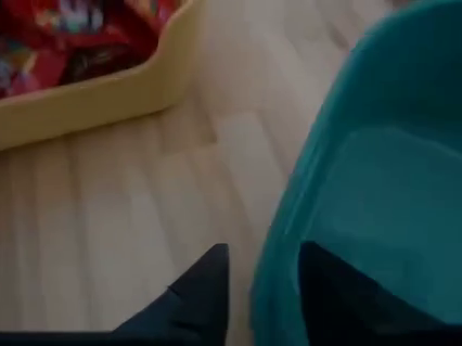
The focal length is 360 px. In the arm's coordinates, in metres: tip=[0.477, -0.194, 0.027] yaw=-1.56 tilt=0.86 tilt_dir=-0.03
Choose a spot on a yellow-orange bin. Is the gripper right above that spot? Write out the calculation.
Yellow-orange bin: at (35, 98)
Where the gripper would land: (245, 284)
Offset right in the image ≈ -0.078 m
Offset up in the image ≈ 0.054 m
Image right, in the arm's axes = (cos(yaw), sin(yaw)) = (cos(-1.56), sin(-1.56)) = (0.011, -1.000)
Image up, in the arm's axes = (-sin(yaw), cos(yaw)) = (1.000, 0.011)
Move = offset right × image right + offset up × image up = -0.078 × (0.011, -1.000) + 0.054 × (1.000, 0.011) = (0.053, 0.079) m
Goal = tip + move = (0.477, -0.194) + (0.053, 0.079) = (0.530, -0.115) m
Length of the move = √(0.053² + 0.079²) = 0.095 m
Lined up (within 0.02 m)? 0.095 ≥ 0.02, so no
